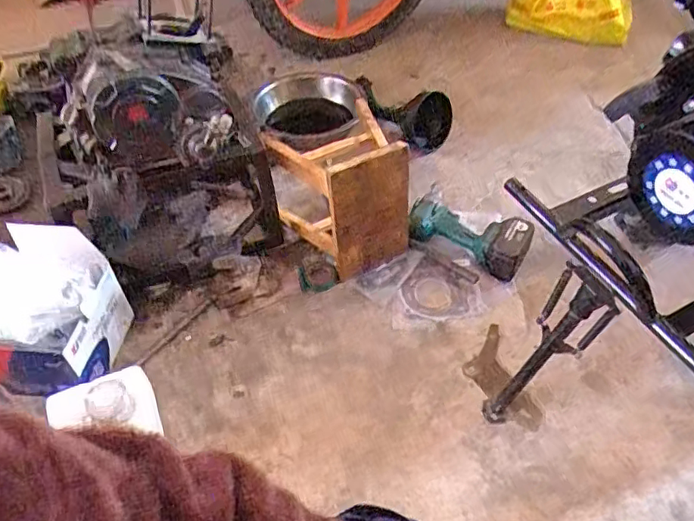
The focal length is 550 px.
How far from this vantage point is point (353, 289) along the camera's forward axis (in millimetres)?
1092

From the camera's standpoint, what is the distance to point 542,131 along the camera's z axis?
4.755ft

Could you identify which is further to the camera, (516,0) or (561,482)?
(516,0)

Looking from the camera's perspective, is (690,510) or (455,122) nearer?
(690,510)

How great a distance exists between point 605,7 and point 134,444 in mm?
1803

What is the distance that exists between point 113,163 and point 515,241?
0.76 metres

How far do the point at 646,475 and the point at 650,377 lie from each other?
18.4 cm

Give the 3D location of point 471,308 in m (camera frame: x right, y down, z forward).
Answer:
(0.241, 0.093, 1.069)

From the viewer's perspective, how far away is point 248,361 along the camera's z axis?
1.00 m

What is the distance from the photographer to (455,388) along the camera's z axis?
0.95 metres

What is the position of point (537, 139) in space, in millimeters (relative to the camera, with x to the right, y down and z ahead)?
(493, -312, 1429)

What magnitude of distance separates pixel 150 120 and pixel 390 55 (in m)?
1.05

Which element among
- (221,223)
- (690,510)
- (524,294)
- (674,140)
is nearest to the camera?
(674,140)

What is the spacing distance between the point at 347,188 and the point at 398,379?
0.35 m

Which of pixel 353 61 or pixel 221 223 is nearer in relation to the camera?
pixel 221 223

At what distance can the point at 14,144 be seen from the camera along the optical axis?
130.9 centimetres

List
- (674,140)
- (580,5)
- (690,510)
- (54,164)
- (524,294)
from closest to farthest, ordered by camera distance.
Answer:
(674,140) → (690,510) → (54,164) → (524,294) → (580,5)

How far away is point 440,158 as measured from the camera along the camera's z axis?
1.36 metres

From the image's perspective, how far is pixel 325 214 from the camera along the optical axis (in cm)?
123.2

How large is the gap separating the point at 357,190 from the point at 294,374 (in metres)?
0.35

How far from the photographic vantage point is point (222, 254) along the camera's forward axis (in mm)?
1204

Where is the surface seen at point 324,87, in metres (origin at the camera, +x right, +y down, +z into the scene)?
(-0.059, -0.453, 1.447)

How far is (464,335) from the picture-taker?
102.3 cm
